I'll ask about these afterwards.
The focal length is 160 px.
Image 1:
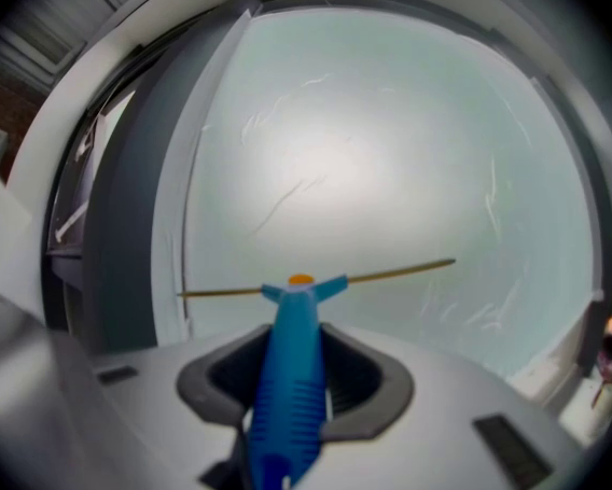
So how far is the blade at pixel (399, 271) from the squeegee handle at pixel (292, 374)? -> about 16.5 centimeters
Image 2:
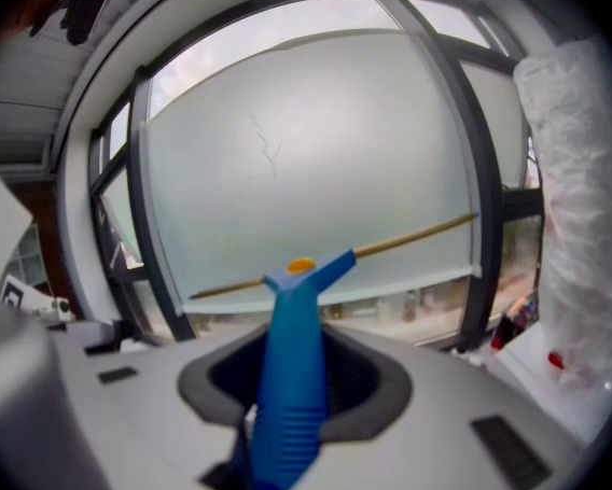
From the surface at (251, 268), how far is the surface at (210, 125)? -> about 72.6 centimeters
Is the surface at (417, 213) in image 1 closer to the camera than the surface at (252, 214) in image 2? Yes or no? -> yes
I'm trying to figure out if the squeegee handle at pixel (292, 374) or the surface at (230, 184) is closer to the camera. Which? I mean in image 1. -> the squeegee handle at pixel (292, 374)
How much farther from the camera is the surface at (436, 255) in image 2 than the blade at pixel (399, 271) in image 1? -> 41.1 centimeters
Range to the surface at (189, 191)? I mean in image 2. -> about 67.8 centimeters
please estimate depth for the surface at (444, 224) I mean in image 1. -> about 17.8 centimeters
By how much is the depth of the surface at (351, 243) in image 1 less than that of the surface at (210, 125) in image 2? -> 41.4 centimeters
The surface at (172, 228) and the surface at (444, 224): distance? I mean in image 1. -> about 37.5 centimeters
